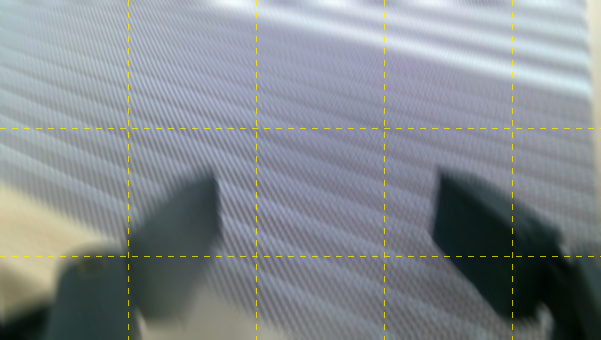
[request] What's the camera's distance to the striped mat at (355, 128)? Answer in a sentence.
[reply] Measured from the camera, the striped mat at (355, 128) is 146 millimeters away.
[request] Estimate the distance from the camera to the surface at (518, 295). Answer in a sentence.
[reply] The range from the camera to the surface at (518, 295) is 67 millimeters.
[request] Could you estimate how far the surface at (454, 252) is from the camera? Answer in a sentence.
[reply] The surface at (454, 252) is at a depth of 86 millimeters.
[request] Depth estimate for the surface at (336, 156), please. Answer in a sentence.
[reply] The surface at (336, 156) is at a depth of 138 millimeters.
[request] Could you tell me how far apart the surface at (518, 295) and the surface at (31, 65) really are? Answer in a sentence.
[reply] The surface at (518, 295) and the surface at (31, 65) sit about 251 millimeters from each other.
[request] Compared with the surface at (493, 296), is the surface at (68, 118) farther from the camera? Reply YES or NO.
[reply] YES
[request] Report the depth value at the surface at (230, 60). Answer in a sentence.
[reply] The surface at (230, 60) lies at roughly 175 millimeters from the camera.
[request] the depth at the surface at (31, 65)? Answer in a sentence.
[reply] In camera coordinates, the surface at (31, 65) has a depth of 181 millimeters.
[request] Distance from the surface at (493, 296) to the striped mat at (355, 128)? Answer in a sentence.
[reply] A straight line from the striped mat at (355, 128) to the surface at (493, 296) would be 91 millimeters long.
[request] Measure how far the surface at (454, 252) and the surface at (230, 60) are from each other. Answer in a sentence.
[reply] The 3D distance between the surface at (454, 252) and the surface at (230, 60) comes to 149 millimeters.
